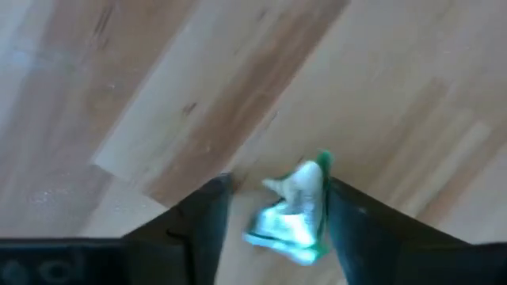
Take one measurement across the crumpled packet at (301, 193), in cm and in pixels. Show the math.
True size ≈ 4.3 cm
Edges: (280, 253), (314, 159)
Size in the image = √((314 − 280)² + (253 − 159)²) = 100 px
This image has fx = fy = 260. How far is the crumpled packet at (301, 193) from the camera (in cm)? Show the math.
Depth = focal length × true size ÷ size in the image = 260 × 4.3 ÷ 100 = 11.2 cm
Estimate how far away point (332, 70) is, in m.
0.10
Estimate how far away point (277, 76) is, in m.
0.10
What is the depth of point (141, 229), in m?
0.06
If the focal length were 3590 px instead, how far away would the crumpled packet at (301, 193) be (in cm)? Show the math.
Depth = focal length × true size ÷ size in the image = 3590 × 4.3 ÷ 100 = 154.4 cm
